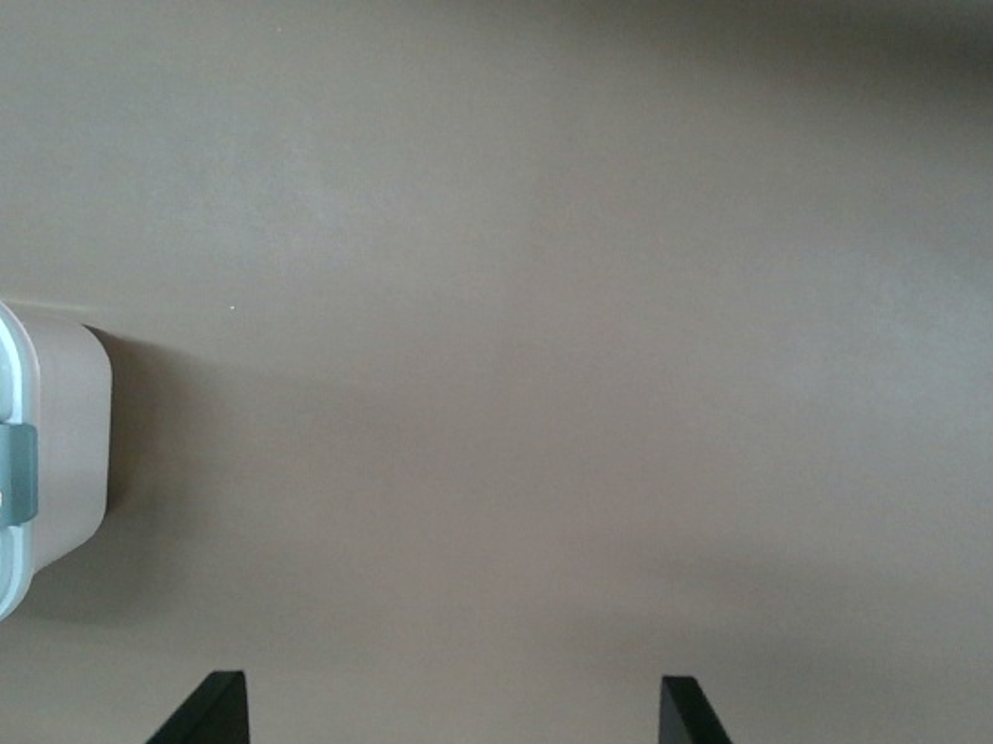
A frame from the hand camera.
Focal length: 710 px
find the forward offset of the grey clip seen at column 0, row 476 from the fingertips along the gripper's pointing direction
roughly 28.4 cm
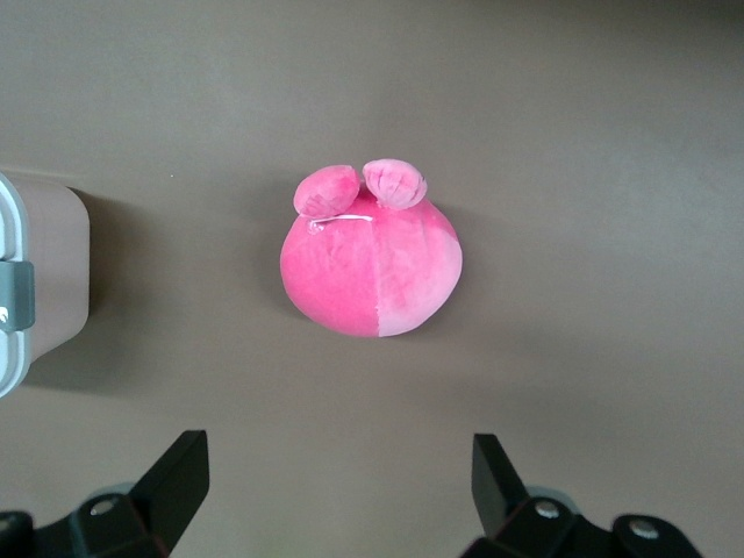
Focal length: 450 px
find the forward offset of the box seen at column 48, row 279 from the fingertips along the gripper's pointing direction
roughly 30.4 cm
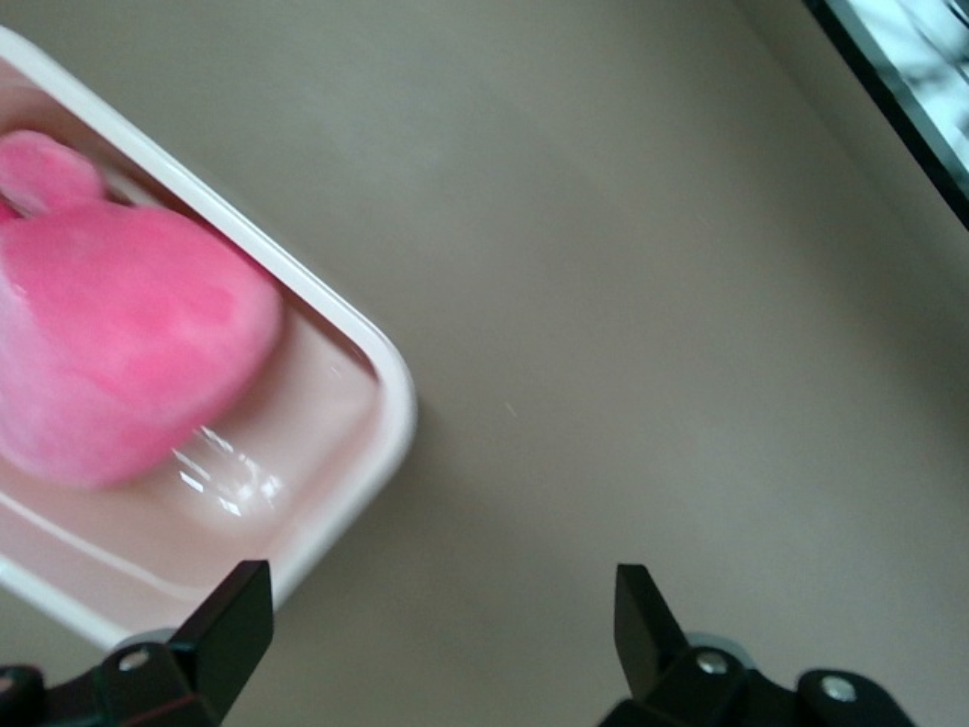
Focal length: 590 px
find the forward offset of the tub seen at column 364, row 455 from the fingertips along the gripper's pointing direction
roughly 18.1 cm
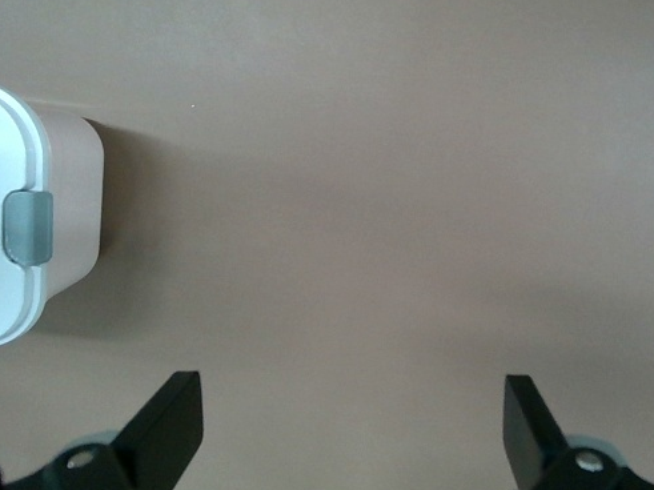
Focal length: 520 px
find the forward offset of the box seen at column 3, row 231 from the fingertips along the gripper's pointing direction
roughly 28.4 cm
